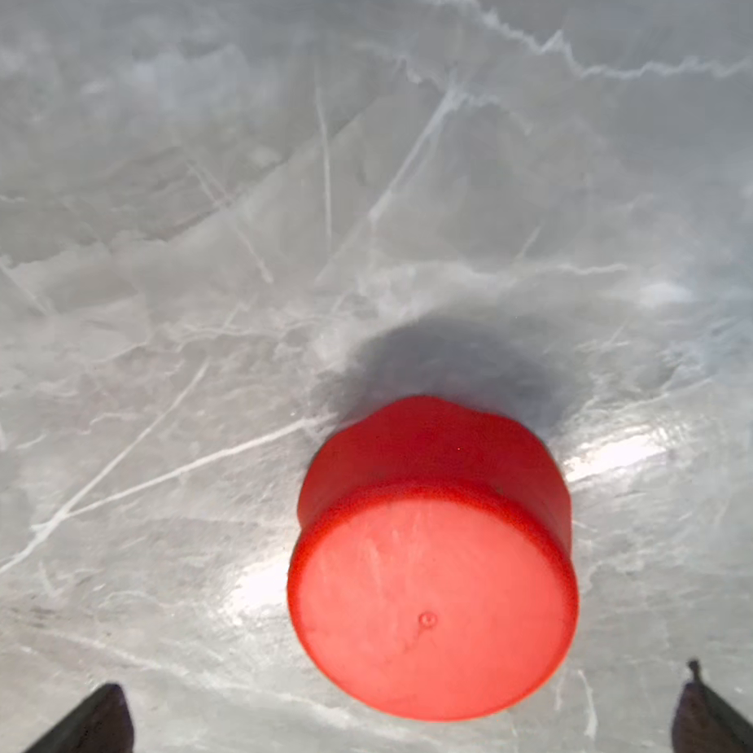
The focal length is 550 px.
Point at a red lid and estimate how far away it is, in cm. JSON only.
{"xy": [431, 581], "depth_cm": 11.7}
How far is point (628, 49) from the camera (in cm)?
10.4
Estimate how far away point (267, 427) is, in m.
0.142
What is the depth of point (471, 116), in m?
0.110
